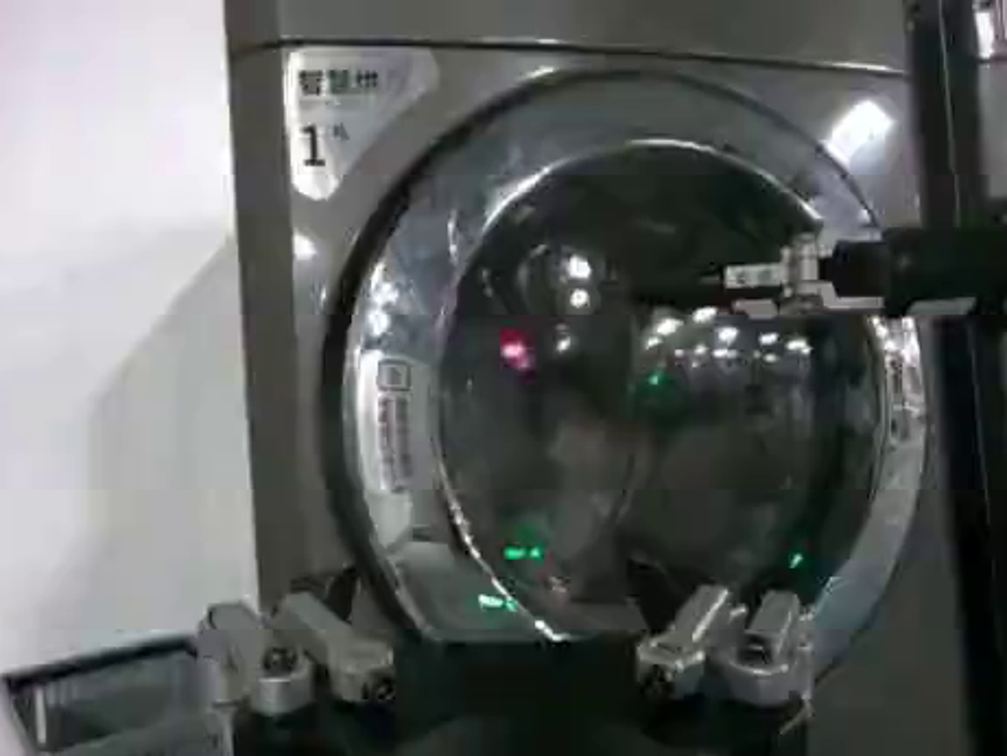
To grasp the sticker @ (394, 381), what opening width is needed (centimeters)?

5.7 cm

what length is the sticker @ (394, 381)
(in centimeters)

10.9 cm

